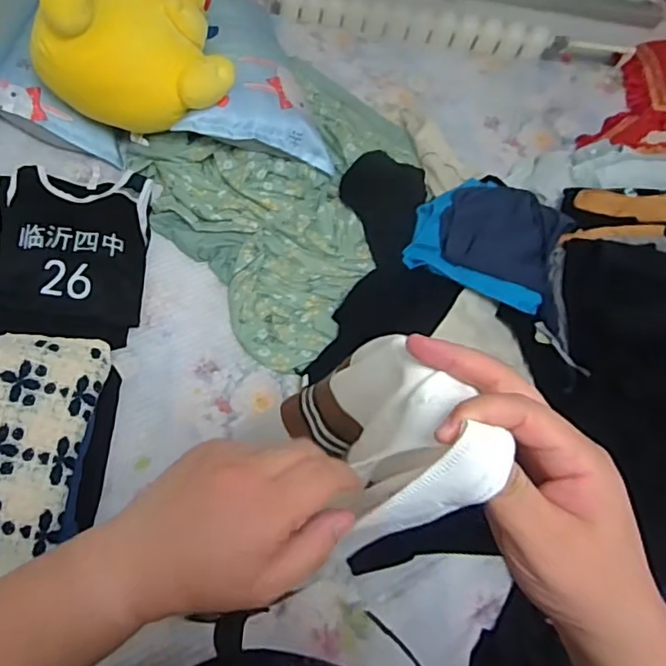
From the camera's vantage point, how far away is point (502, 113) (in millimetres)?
1724

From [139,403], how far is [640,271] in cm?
100.9

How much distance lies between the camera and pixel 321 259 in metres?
1.281

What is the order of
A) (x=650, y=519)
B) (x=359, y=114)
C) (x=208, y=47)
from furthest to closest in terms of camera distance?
(x=359, y=114), (x=208, y=47), (x=650, y=519)

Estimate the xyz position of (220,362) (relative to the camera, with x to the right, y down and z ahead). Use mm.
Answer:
(-247, 58, 1179)

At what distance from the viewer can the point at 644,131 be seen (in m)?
1.635

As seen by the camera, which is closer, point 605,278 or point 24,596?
point 24,596

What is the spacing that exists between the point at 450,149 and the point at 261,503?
138.7 cm

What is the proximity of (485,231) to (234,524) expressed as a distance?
111.9 centimetres

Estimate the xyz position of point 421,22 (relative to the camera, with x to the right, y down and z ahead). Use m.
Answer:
(0.278, -1.017, 1.799)

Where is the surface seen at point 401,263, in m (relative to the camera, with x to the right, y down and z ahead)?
(0.138, -0.163, 1.303)

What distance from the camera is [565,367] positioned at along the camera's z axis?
3.975ft

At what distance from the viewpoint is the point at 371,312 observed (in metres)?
1.247

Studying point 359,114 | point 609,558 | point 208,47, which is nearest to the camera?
point 609,558

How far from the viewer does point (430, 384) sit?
1.161 ft

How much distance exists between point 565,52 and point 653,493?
1.477 meters

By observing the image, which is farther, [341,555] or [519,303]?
[519,303]

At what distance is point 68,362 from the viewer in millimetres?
972

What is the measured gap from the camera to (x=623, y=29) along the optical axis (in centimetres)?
187.1

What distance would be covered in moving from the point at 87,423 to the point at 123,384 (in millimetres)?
170

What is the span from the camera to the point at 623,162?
1.467 meters

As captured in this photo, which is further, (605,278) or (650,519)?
(605,278)

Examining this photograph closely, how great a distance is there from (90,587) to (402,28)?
192.6cm
